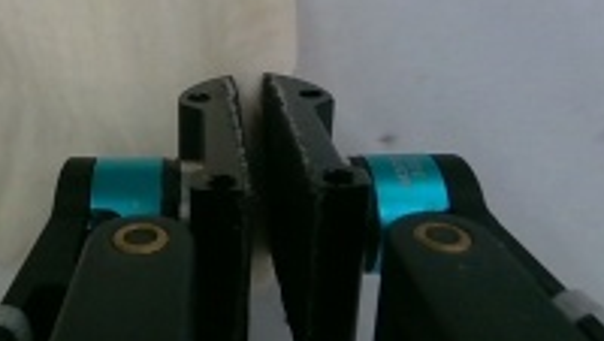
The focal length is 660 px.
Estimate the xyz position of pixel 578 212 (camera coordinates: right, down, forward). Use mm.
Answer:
(45, 7, 120)

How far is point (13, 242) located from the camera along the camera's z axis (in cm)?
9.5

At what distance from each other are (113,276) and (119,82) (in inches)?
1.87

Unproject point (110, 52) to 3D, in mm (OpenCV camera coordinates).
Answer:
(-31, -19, 104)

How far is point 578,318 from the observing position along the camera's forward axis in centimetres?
6.8

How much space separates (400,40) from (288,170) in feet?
0.173

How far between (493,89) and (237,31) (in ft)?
0.162

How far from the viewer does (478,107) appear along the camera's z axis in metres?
0.125

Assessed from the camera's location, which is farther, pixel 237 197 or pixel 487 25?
pixel 487 25

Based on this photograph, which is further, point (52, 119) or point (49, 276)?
point (52, 119)

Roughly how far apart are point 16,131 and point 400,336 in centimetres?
6.6

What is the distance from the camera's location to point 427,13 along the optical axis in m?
0.129

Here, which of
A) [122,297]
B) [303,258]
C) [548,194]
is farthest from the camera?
[548,194]

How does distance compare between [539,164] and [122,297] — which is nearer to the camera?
[122,297]

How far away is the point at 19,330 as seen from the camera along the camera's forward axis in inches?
2.41

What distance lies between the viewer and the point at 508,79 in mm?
126

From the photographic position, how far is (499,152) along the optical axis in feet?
0.401

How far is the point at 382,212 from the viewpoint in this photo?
81 millimetres

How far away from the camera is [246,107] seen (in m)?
0.100

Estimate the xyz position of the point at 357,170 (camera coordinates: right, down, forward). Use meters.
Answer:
(0.006, 0.000, 0.078)

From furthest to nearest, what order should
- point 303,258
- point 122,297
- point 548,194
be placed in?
1. point 548,194
2. point 303,258
3. point 122,297

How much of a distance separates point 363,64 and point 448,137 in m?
0.020
